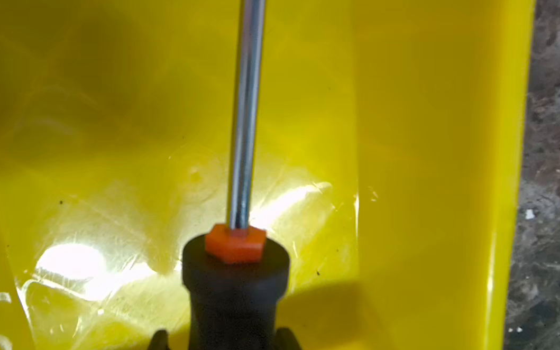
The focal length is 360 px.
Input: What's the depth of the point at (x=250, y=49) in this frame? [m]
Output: 0.070m.
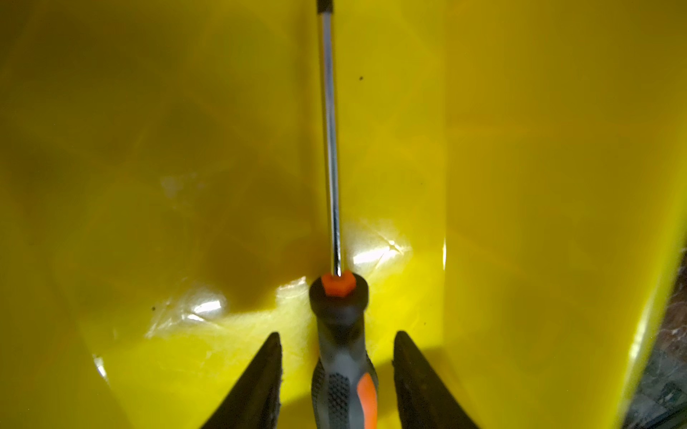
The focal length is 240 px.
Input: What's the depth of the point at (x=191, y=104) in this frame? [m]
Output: 0.080m.
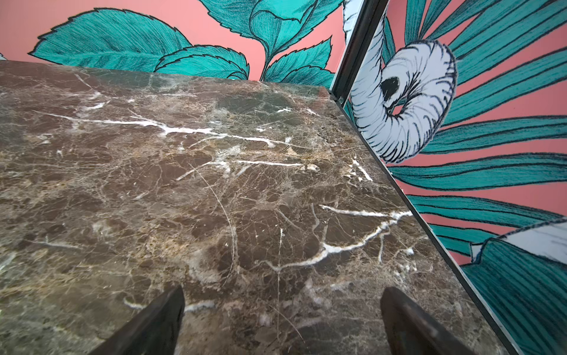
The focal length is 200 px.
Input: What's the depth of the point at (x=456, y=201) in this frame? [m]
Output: 0.255m.
